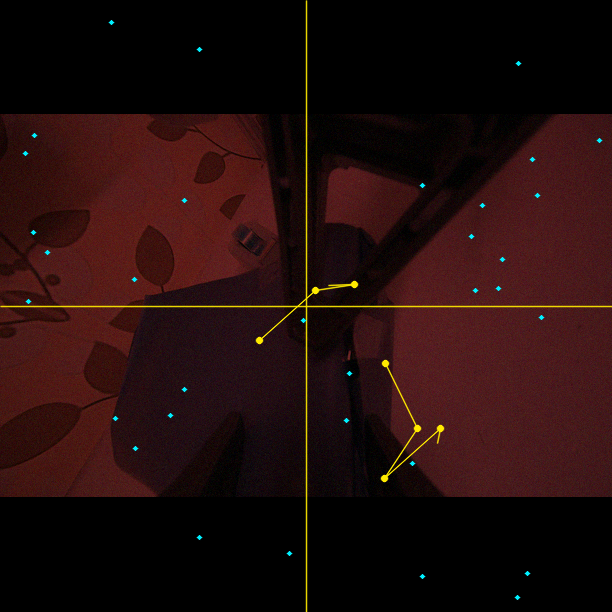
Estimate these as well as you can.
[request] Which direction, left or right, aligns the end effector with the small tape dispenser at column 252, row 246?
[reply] I'd say left.
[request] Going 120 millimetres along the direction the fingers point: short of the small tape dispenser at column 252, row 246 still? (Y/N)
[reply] Y
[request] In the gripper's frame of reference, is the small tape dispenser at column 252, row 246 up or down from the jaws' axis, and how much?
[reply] 25 millimetres up in the tool frame.
